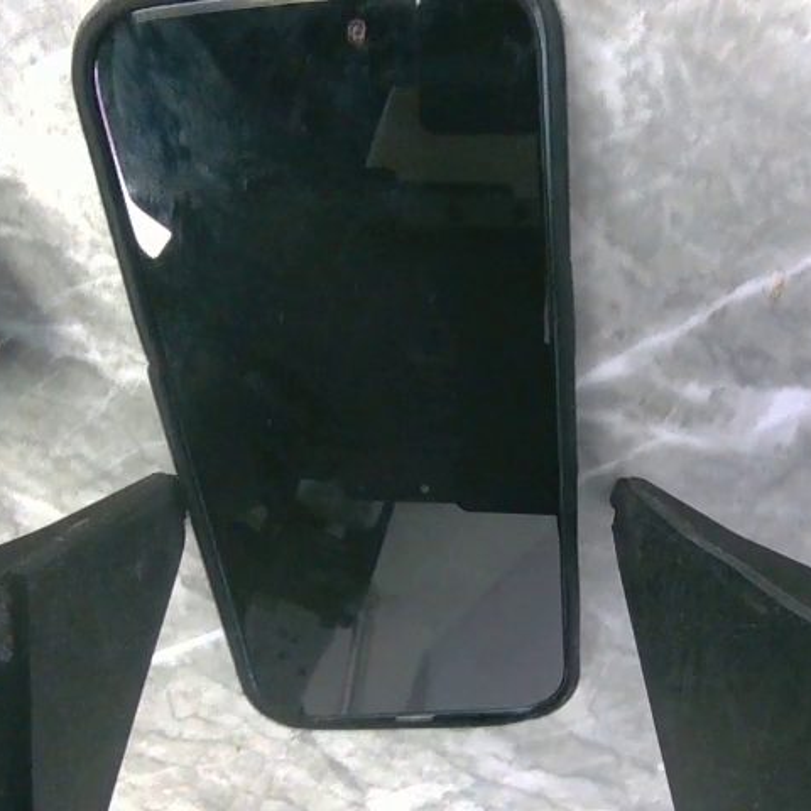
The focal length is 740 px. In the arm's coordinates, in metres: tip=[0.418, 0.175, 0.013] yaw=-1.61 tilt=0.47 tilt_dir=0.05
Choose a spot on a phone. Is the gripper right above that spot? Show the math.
Phone: pixel (326, 136)
Where the gripper would land: (393, 494)
Gap right in the picture ≈ -0.010 m
Gap up in the picture ≈ 0.069 m
Picture right, in the arm's axes = (cos(yaw), sin(yaw)) = (cos(-1.61), sin(-1.61)) = (-0.039, -0.999)
Picture up, in the arm's axes = (-sin(yaw), cos(yaw)) = (0.999, -0.039)
Move = gap right * picture right + gap up * picture up = -0.010 * (-0.039, -0.999) + 0.069 * (0.999, -0.039) = (0.069, 0.007) m
Goal = tip + move = (0.418, 0.175) + (0.069, 0.007) = (0.487, 0.182) m
Distance to move = sqrt(0.069^2 + 0.007^2) = 0.069 m
Lined up (within 0.02 m)? 0.069 >= 0.02, so no
